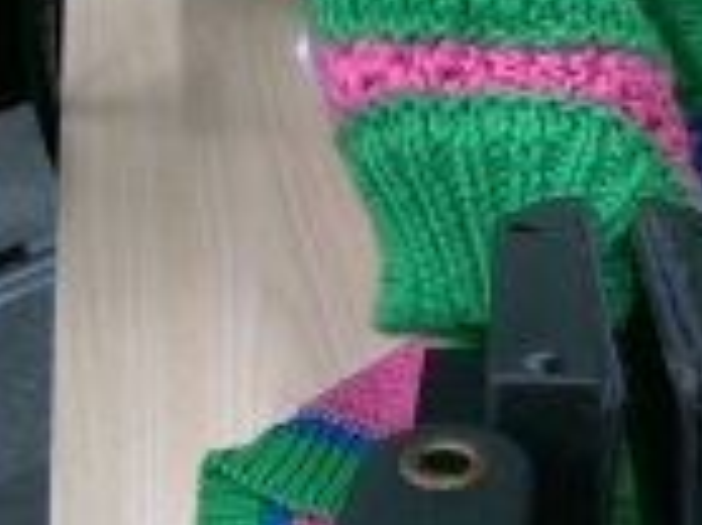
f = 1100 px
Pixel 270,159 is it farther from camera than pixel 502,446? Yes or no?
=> yes
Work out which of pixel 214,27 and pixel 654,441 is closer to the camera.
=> pixel 654,441
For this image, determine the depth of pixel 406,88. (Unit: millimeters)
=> 125
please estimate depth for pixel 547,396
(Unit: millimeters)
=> 73
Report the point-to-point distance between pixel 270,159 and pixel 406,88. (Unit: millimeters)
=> 244
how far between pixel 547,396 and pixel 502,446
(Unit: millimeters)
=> 5
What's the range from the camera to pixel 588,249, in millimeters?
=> 91
